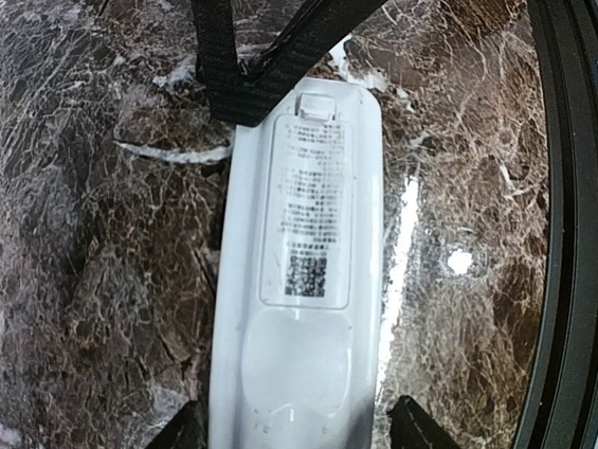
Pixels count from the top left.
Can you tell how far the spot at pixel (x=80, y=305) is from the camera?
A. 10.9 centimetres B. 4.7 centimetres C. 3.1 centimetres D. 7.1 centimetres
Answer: A
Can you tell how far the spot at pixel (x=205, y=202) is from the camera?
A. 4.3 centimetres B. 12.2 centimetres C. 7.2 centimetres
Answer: B
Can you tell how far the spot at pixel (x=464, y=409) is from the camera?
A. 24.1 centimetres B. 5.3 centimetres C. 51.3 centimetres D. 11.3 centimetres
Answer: D
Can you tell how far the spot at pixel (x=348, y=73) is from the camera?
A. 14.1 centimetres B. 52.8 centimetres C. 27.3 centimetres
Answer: A
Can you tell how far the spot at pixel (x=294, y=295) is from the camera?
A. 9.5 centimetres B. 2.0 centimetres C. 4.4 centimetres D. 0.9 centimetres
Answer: A
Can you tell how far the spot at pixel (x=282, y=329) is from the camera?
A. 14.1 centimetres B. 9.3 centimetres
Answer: B
